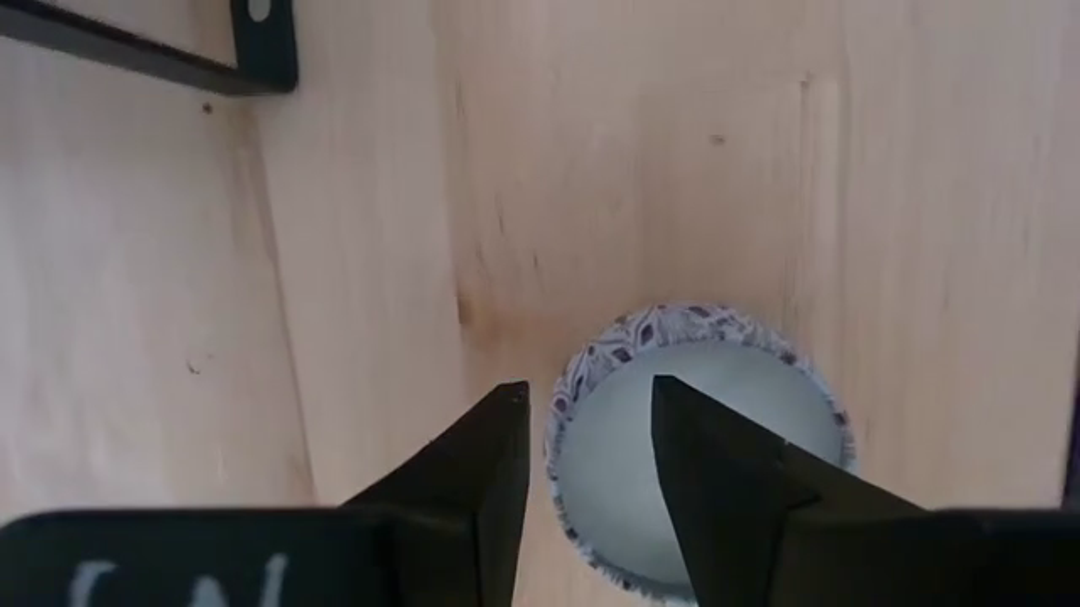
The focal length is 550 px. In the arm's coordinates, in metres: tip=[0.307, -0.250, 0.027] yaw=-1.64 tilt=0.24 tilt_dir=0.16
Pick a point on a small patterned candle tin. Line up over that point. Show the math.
Small patterned candle tin: at (611, 452)
Going straight down, the gripper lands at: (594, 403)
Error right in the image ~ 0.003 m
Error up in the image ~ -0.012 m
Image right, in the arm's axes = (cos(yaw), sin(yaw)) = (cos(-1.64), sin(-1.64)) = (-0.069, -0.998)
Image up, in the arm's axes = (-sin(yaw), cos(yaw)) = (0.998, -0.069)
Move = error right * image right + error up * image up = 0.003 * (-0.069, -0.998) + (-0.012) * (0.998, -0.069) = (-0.012, -0.002) m
Goal = tip + move = (0.307, -0.250) + (-0.012, -0.002) = (0.295, -0.252) m
Distance to move = sqrt((-0.012)**2 + (-0.002)**2) = 0.012 m
Lined up to begin with (within 0.02 m)? 0.012 < 0.02, so yes
